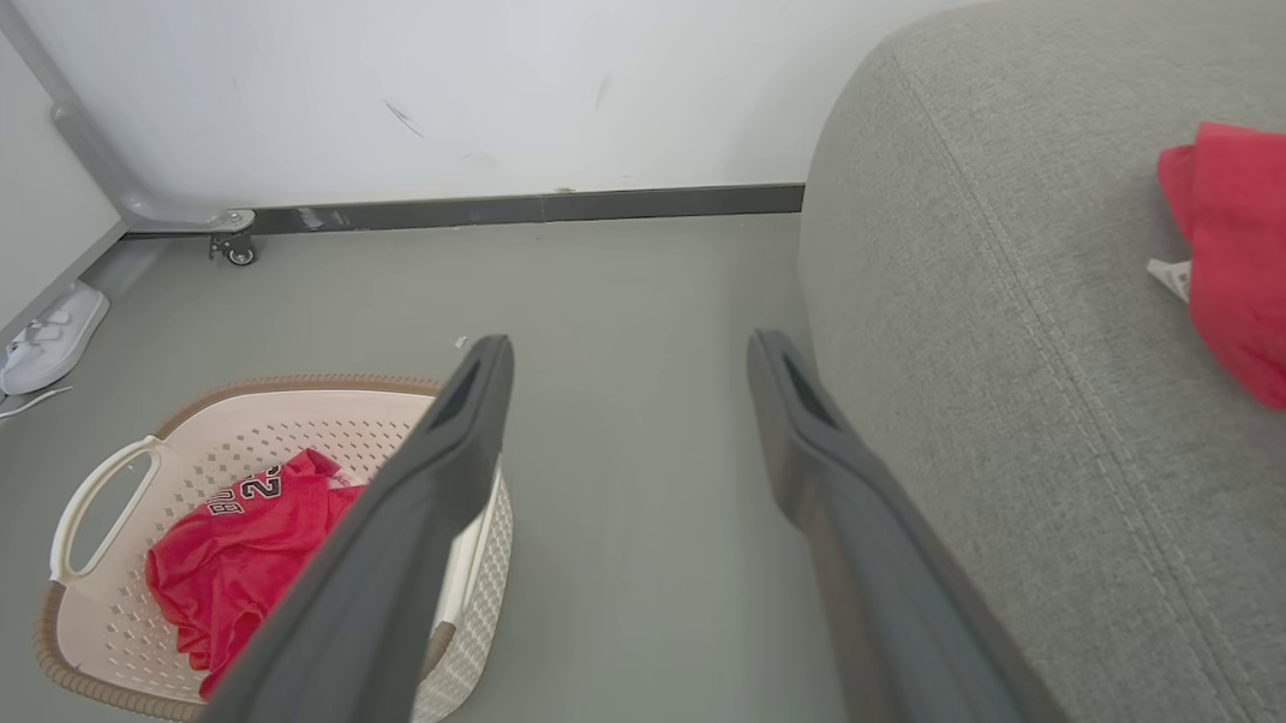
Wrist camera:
If the items were listed from top to bottom as they appear in the image, would the caster at 227,244 come before the grey seat at 1144,505?
Yes.
If x increases rightward in the image, is the image x of the caster at 227,244 minus the image x of the grey seat at 1144,505 negative or positive?
Negative.
If this photo were flipped upside down, would the caster at 227,244 appear above the grey seat at 1144,505?
No.
Does the white shoe at 46,348 fail to be nearer the lens than the grey seat at 1144,505?
Yes.
Does nudging the grey seat at 1144,505 toward the right edge of the picture mean closing in on the white shoe at 46,348 sideways?
No.
Reading the photo left to right like a line of English text, do you come to the caster at 227,244 before or after the photo's centre?
Before.
